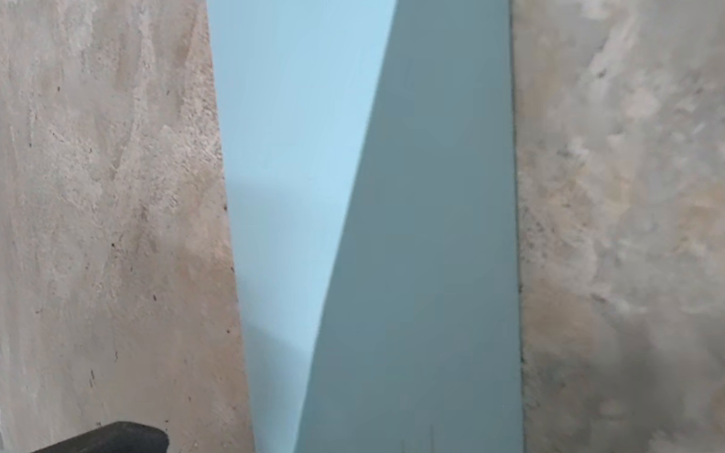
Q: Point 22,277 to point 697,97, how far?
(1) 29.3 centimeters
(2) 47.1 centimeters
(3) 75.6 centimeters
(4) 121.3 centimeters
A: 2
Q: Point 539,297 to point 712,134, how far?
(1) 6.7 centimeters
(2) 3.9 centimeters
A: 2
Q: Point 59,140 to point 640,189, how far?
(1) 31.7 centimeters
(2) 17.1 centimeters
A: 1
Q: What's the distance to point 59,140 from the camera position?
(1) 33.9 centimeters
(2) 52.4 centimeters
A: 1
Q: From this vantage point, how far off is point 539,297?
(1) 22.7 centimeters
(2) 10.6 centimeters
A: 2
